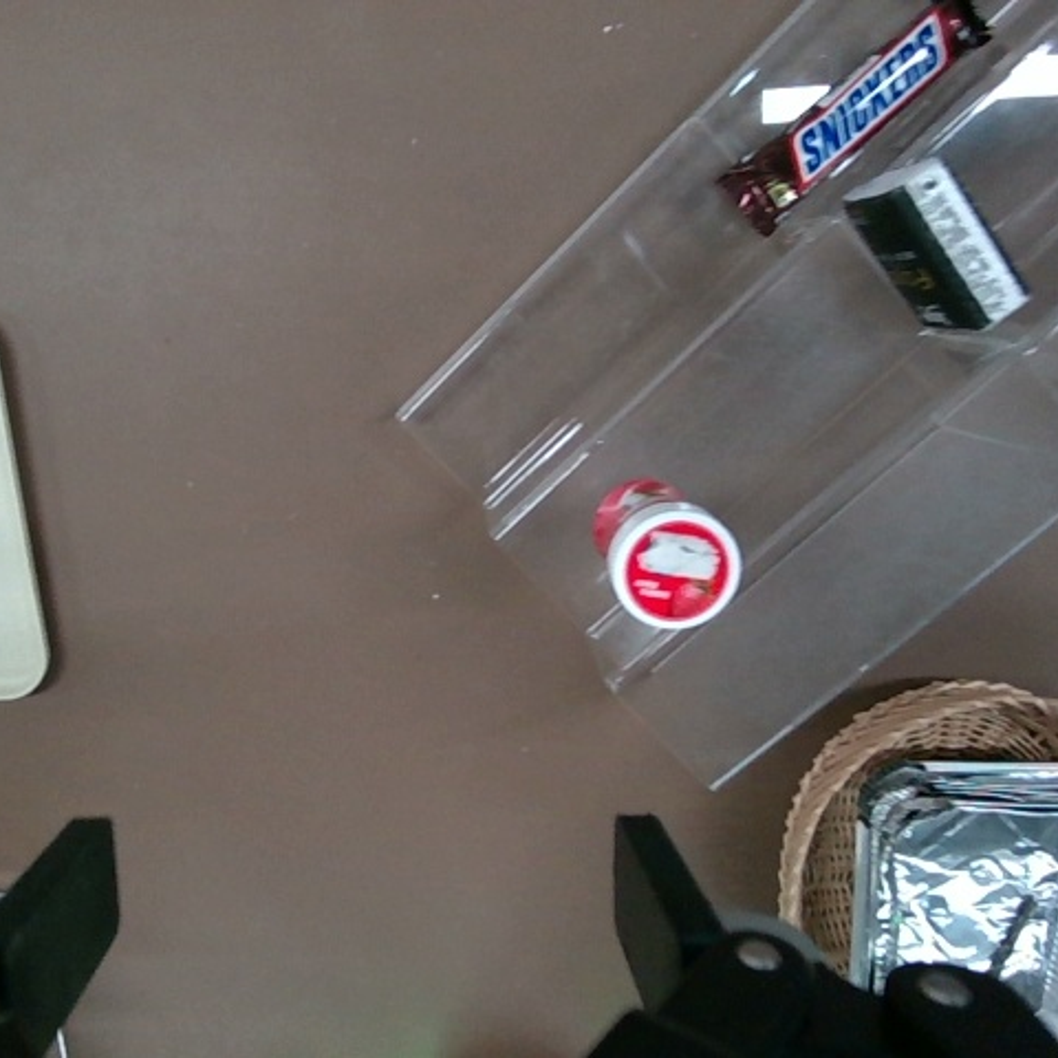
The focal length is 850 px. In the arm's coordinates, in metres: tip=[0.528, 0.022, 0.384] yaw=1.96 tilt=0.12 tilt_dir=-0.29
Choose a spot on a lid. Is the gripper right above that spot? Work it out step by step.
Lid: at (673, 560)
Going straight down, the gripper lands at: (456, 476)
Offset right in the picture ≈ 0.100 m
Offset up in the picture ≈ -0.010 m
Picture right, in the arm's axes = (cos(yaw), sin(yaw)) = (cos(1.96), sin(1.96)) = (-0.379, 0.925)
Picture up, in the arm's axes = (-sin(yaw), cos(yaw)) = (-0.925, -0.379)
Move = offset right × picture right + offset up × picture up = 0.100 × (-0.379, 0.925) + (-0.010) × (-0.925, -0.379) = (-0.029, 0.096) m
Target = tip + move = (0.528, 0.022) + (-0.029, 0.096) = (0.499, 0.118) m
Length of the move = √((-0.029)² + 0.096²) = 0.100 m
Lined up (within 0.02 m)? 0.100 ≥ 0.02, so no
